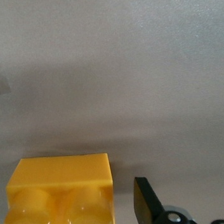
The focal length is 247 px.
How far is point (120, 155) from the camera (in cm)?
17.7
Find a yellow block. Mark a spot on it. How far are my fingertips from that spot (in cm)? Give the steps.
Where the fingertips would meet: at (63, 183), depth ~ 16.4 cm
Yellow block: at (60, 196), depth ~ 14.3 cm
Ahead = object depth - fingertip depth = 14.3 - 16.4 = -2.1 cm
Right of the fingertips ~ 0.0 cm
Down from the fingertips ~ 0.0 cm
Total distance = sqrt(ahead**2 + right**2 + down**2) = sqrt((-2.1)**2 + 0.0**2 + 0.0**2) = 2.1 cm
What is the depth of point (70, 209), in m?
0.133
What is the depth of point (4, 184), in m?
0.181
